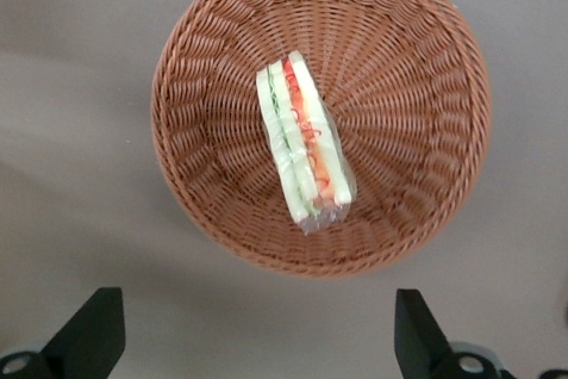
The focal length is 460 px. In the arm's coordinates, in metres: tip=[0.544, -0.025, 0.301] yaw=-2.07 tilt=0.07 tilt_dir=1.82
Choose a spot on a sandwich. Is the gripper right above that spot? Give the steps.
Sandwich: pixel (303, 144)
Going straight down, the gripper lands at: (293, 160)
Error right in the picture ≈ 0.008 m
Error up in the picture ≈ 0.011 m
Picture right, in the arm's axes = (cos(yaw), sin(yaw)) = (cos(-2.07), sin(-2.07)) = (-0.479, -0.878)
Picture up, in the arm's axes = (-sin(yaw), cos(yaw)) = (0.878, -0.479)
Move = error right * picture right + error up * picture up = 0.008 * (-0.479, -0.878) + 0.011 * (0.878, -0.479) = (0.006, -0.012) m
Target = tip + move = (0.544, -0.025) + (0.006, -0.012) = (0.550, -0.037) m
Distance to move = sqrt(0.006^2 + (-0.012)^2) = 0.013 m
Lined up (within 0.02 m)? 0.013 < 0.02, so yes
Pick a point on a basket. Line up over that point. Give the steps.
Basket: pixel (412, 33)
Going straight down, the gripper lands at: (293, 160)
Error right in the picture ≈ 0.104 m
Error up in the picture ≈ 0.095 m
Picture right, in the arm's axes = (cos(yaw), sin(yaw)) = (cos(-2.07), sin(-2.07)) = (-0.479, -0.878)
Picture up, in the arm's axes = (-sin(yaw), cos(yaw)) = (0.878, -0.479)
Move = error right * picture right + error up * picture up = 0.104 * (-0.479, -0.878) + 0.095 * (0.878, -0.479) = (0.034, -0.137) m
Target = tip + move = (0.544, -0.025) + (0.034, -0.137) = (0.578, -0.162) m
Distance to move = sqrt(0.034^2 + (-0.137)^2) = 0.141 m
Lined up before the move (within 0.02 m)? 0.141 >= 0.02, so no
